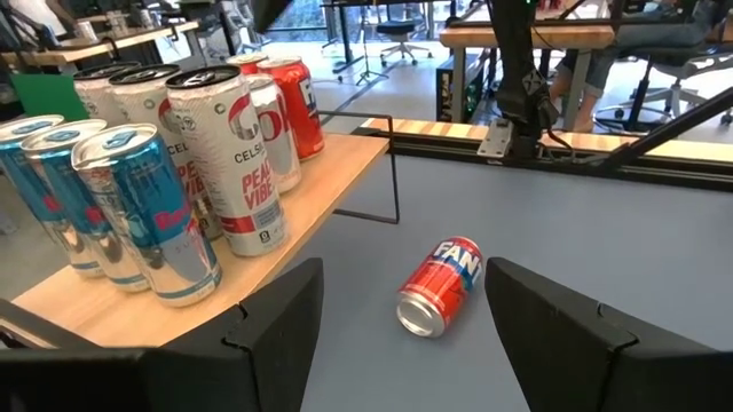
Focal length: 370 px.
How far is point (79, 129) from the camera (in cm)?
25.5
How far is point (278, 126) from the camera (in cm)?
37.3
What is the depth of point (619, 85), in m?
2.858
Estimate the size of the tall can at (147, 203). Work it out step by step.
Actual size: about 13.5 cm
Opposite edges: (104, 131), (204, 297)
Apparent size = sqrt((204 - 104)^2 + (297 - 131)^2) = 194 px
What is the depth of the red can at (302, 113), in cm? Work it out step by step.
Actual size: about 12.2 cm
Opposite edges: (278, 58), (320, 151)
Apparent size = sqrt((320 - 278)^2 + (151 - 58)^2) = 102 px
Depth = focal length * actual size / apparent size = 370 * 12.2 / 102 = 44.3 cm
